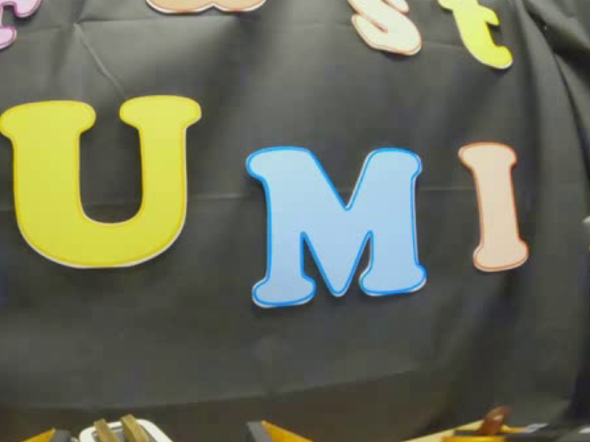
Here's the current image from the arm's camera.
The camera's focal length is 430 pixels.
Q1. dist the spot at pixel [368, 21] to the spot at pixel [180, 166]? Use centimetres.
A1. about 57.8 cm

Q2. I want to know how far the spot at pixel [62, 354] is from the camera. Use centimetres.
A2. about 62.2 cm

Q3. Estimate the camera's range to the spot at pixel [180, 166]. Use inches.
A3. about 28.1 in

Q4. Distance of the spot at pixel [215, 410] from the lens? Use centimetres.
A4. about 71.9 cm

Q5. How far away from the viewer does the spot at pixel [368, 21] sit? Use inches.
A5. about 33.6 in

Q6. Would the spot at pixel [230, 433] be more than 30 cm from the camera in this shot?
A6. yes

